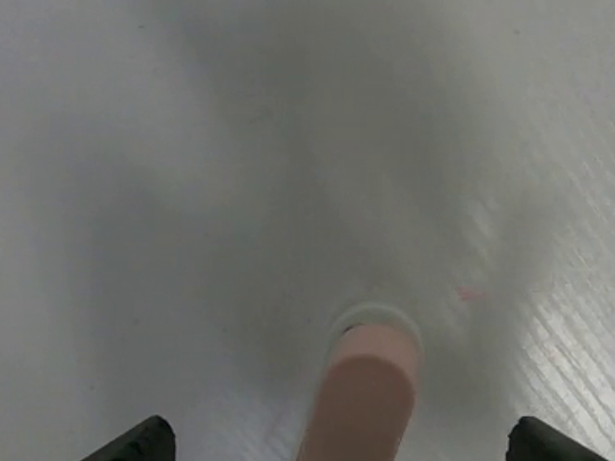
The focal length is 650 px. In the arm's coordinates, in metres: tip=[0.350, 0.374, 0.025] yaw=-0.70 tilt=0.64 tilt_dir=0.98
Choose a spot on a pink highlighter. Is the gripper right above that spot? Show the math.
Pink highlighter: pixel (367, 387)
Spot straight below the gripper: (340, 431)
Gap right in the picture ≈ 0.007 m
Gap up in the picture ≈ 0.011 m
Picture right, in the arm's axes = (cos(yaw), sin(yaw)) = (cos(-0.70), sin(-0.70)) = (0.765, -0.644)
Picture up, in the arm's axes = (-sin(yaw), cos(yaw)) = (0.644, 0.765)
Move = gap right × picture right + gap up × picture up = 0.007 × (0.765, -0.644) + 0.011 × (0.644, 0.765) = (0.012, 0.004) m
Target = tip + move = (0.350, 0.374) + (0.012, 0.004) = (0.362, 0.378) m
Length of the move = √(0.012² + 0.004²) = 0.013 m
Lined up (within 0.02 m)? 0.013 < 0.02, so yes
